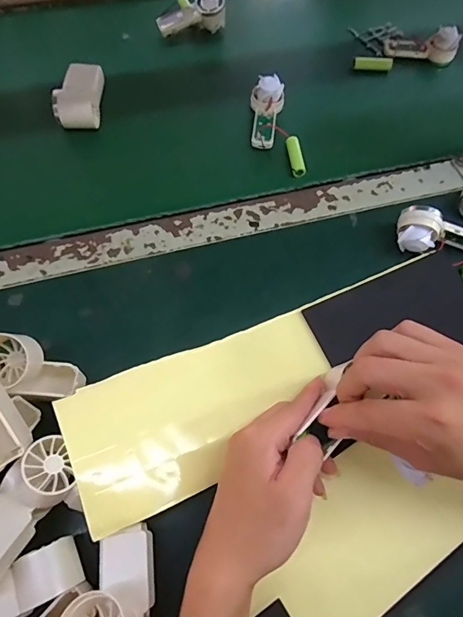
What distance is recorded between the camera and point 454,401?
235 millimetres

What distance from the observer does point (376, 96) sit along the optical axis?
0.57m

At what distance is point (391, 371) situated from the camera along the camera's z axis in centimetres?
26.0

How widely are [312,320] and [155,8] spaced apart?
1.721 feet

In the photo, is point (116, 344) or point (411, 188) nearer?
point (116, 344)

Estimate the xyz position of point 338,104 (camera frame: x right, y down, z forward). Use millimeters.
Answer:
(149, -284, 574)

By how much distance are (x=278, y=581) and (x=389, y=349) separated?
185mm

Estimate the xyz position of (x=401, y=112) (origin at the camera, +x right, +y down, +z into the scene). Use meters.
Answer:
(0.236, -0.272, 0.573)

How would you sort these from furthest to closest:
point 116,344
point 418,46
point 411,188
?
1. point 418,46
2. point 411,188
3. point 116,344

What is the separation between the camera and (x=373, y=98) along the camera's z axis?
571 millimetres

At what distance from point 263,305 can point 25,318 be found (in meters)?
0.22

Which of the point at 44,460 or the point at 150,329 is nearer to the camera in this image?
the point at 44,460

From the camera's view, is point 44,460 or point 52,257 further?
point 52,257

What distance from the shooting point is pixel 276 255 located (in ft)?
1.35

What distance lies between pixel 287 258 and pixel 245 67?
31.7cm

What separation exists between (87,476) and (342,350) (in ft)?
0.75

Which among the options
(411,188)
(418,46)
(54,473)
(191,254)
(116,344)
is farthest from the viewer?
(418,46)

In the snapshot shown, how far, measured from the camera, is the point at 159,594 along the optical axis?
29.4 cm

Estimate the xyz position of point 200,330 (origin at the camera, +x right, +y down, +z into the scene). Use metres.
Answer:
(-0.029, 0.020, 0.384)

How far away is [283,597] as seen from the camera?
0.29 meters

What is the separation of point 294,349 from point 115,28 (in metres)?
0.53

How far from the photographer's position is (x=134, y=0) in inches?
23.59

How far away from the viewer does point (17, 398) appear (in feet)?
1.04
